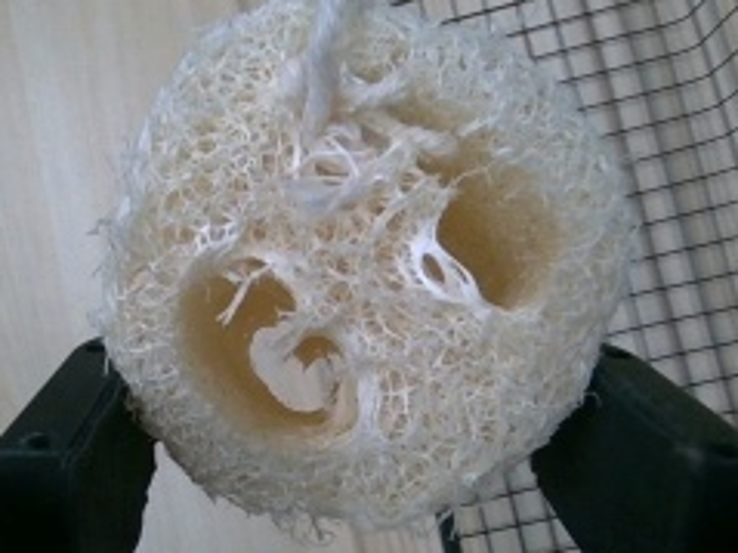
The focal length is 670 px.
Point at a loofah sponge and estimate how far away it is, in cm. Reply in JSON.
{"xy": [365, 270], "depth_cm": 7.3}
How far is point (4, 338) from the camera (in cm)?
29.4
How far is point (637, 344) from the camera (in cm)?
26.6
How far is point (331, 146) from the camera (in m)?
0.07
